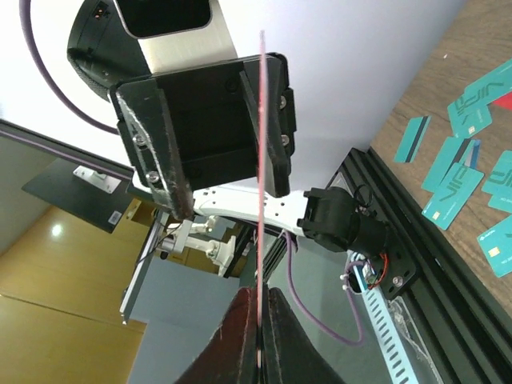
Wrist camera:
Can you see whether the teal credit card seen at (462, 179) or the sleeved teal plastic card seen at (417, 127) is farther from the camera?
I think the sleeved teal plastic card.
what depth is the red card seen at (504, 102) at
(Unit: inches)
Somewhere near 16 in.
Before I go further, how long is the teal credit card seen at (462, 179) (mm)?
I make the teal credit card seen at (462, 179) about 85 mm.
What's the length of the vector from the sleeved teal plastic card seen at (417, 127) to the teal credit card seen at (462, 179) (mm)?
166 mm or so.
